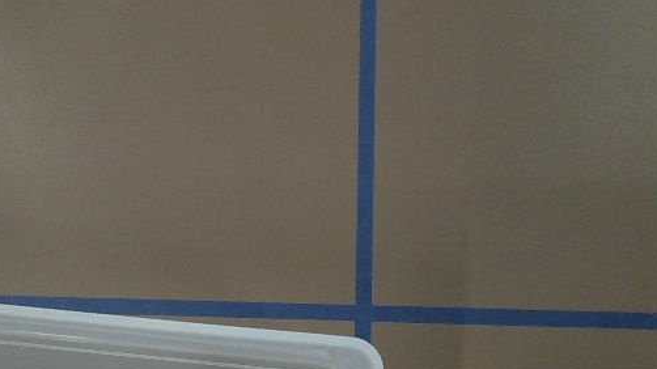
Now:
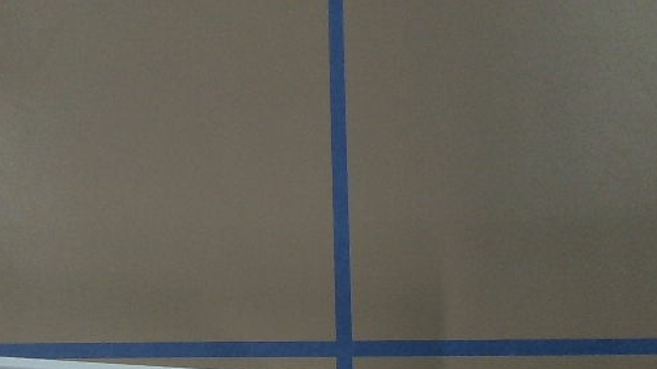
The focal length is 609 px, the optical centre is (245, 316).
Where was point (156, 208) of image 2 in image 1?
[173, 161]
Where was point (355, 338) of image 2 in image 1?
[375, 302]
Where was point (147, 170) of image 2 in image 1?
[165, 121]
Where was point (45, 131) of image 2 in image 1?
[59, 76]
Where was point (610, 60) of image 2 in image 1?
[654, 23]
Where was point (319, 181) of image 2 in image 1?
[345, 138]
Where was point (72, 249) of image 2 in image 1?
[85, 200]
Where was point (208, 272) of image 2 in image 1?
[226, 230]
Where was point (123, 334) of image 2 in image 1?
[136, 290]
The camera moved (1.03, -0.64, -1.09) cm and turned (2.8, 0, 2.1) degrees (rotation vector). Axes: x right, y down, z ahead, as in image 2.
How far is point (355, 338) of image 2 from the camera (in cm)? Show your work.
In image 1: (375, 302)
Lens distortion: small
Without the rotation = (375, 302) rotated by (-2.8, 0, -2.1) degrees = (375, 327)
Shift in x = 375 - 355 = 20 px
Pixels from centre = 375 - 245 = 130 px
Depth = (focal length · move right - pixels from centre · move ahead) / shift = (609 · 1.03 - 130 · (-1.09)) / 20 = (627.27 - (-141.7)) / 20 = 768.97 / 20 = 38.4 cm
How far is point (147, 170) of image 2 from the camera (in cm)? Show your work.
In image 1: (165, 121)
Lens distortion: small
Without the rotation = (165, 121) rotated by (-2.8, 0, -2.1) degrees = (160, 156)
Shift in y = 156 - 170 = -14 px
Pixels from centre = 156 - 316 = -160 px
Depth = (focal length · move down - pixels from centre · move ahead) / shift = (609 · (-0.64) - (-160) · (-1.09)) / (-14) = (-389.76 - 174.4) / (-14) = -564.16 / (-14) = 40.3 cm
